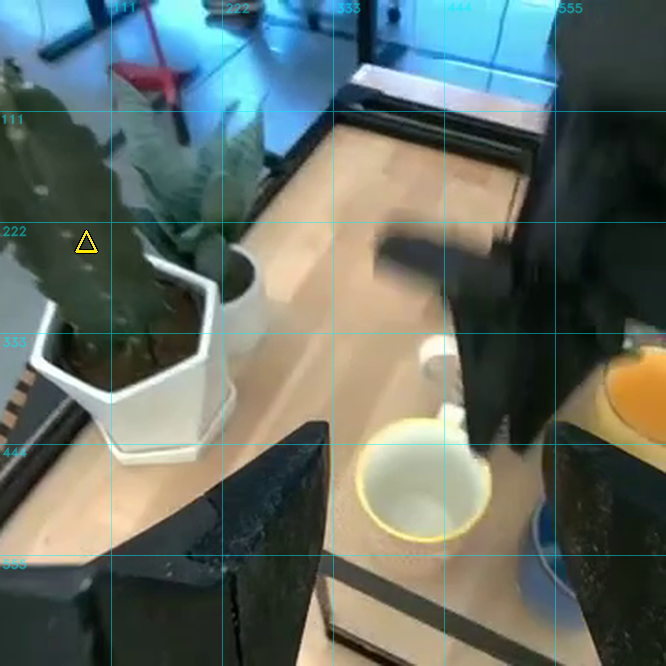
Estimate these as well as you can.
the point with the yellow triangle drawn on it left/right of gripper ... left
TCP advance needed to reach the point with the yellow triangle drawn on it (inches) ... 9.9
